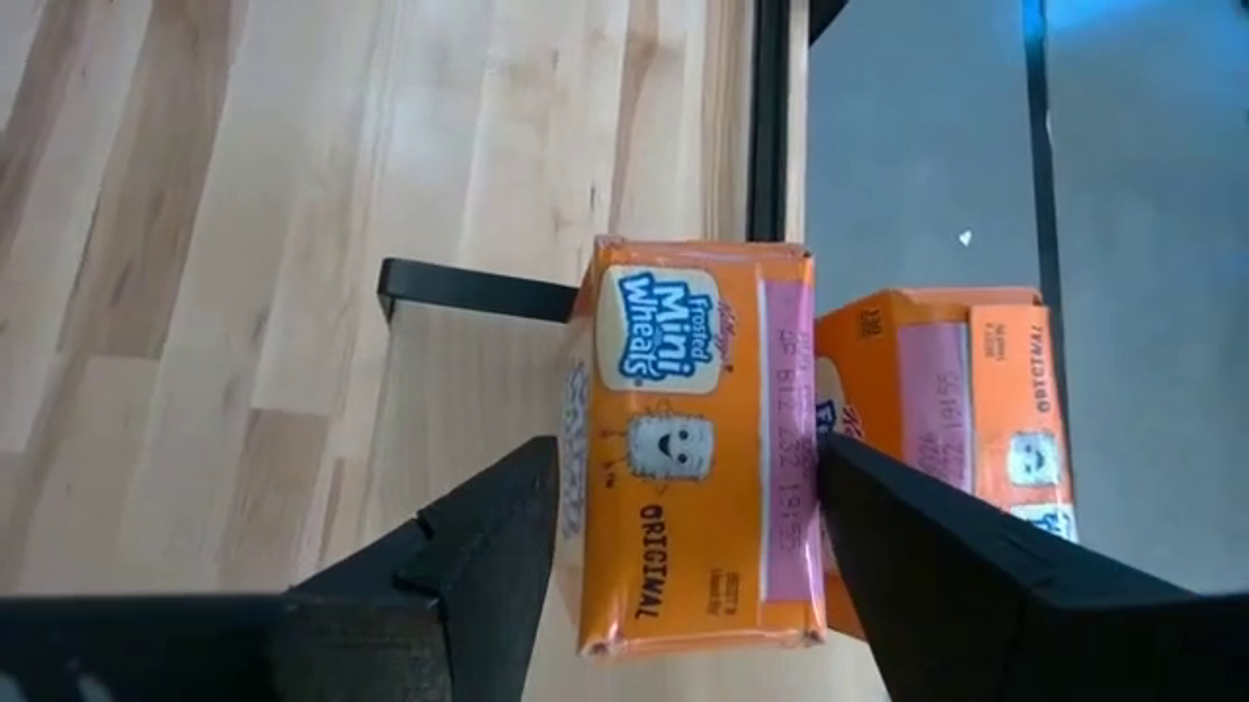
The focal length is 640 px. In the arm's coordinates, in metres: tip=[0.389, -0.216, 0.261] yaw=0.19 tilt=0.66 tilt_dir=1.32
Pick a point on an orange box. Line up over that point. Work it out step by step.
Orange box: pixel (687, 539)
Where the gripper would land: (698, 459)
Error right in the picture ≈ -0.003 m
Error up in the picture ≈ -0.013 m
Picture right, in the arm's axes = (cos(yaw), sin(yaw)) = (cos(0.19), sin(0.19)) = (0.982, 0.189)
Picture up, in the arm's axes = (-sin(yaw), cos(yaw)) = (-0.189, 0.982)
Move = error right × picture right + error up × picture up = -0.003 × (0.982, 0.189) + (-0.013) × (-0.189, 0.982) = (0.000, -0.013) m
Goal = tip + move = (0.389, -0.216) + (0.000, -0.013) = (0.389, -0.229) m
Length of the move = √(0.000² + (-0.013)²) = 0.013 m
Lined up to begin with (within 0.02 m)? 0.013 < 0.02, so yes
